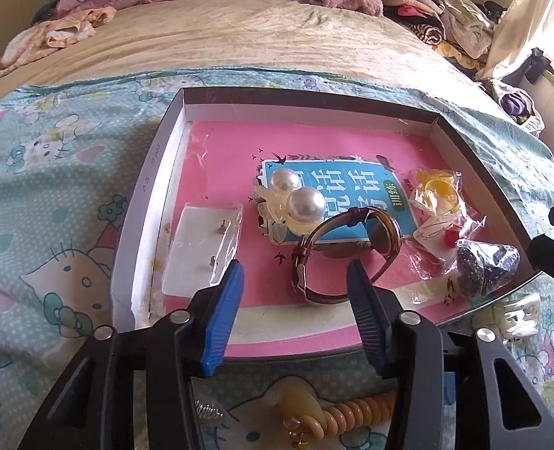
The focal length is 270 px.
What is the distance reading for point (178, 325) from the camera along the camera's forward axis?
7.4 cm

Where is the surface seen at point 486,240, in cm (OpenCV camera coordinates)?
(19.5, 2.0, 19.3)

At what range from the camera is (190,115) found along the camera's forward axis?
23.6 centimetres

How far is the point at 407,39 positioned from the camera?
2.471 ft

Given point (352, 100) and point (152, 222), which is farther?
point (352, 100)

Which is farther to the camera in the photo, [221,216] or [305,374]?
[221,216]

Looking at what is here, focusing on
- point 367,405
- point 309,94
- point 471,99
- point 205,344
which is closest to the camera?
point 205,344

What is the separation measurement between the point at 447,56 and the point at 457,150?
150.6 cm

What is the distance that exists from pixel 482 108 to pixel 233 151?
1.924 feet

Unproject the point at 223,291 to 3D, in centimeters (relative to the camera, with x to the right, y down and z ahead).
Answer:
(-1.9, 2.4, 9.3)

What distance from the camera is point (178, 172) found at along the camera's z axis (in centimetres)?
20.1

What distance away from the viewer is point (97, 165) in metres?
0.18

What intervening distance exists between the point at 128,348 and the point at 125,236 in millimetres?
72

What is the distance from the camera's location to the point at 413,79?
444 millimetres

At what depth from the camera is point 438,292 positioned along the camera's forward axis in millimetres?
160

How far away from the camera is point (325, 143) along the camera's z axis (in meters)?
0.24

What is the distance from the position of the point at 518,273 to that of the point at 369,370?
0.17 metres
